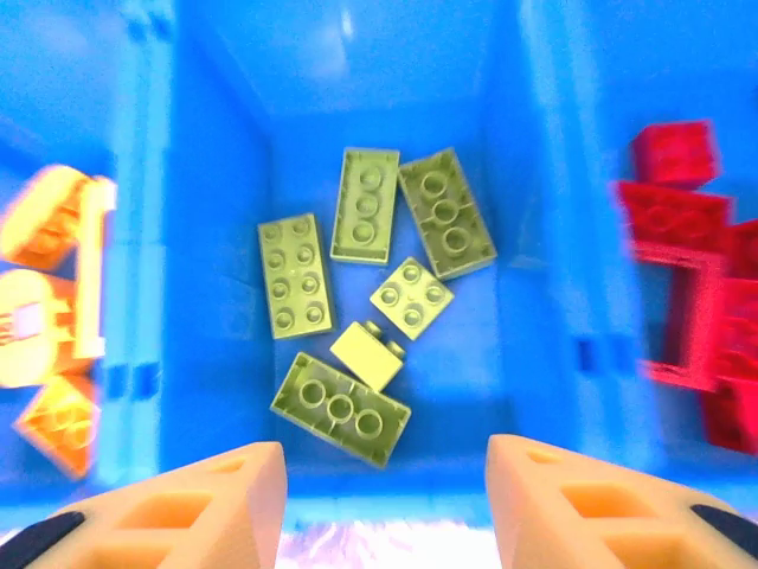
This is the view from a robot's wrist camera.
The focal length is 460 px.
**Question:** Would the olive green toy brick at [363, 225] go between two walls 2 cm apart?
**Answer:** no

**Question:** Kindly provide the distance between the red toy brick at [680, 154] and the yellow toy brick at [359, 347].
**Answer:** approximately 19.3 cm

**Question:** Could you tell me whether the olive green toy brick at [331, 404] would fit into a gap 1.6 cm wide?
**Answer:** no

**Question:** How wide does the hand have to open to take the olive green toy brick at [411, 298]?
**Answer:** approximately 3.2 cm

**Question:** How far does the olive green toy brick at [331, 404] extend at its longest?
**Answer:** approximately 6.3 cm

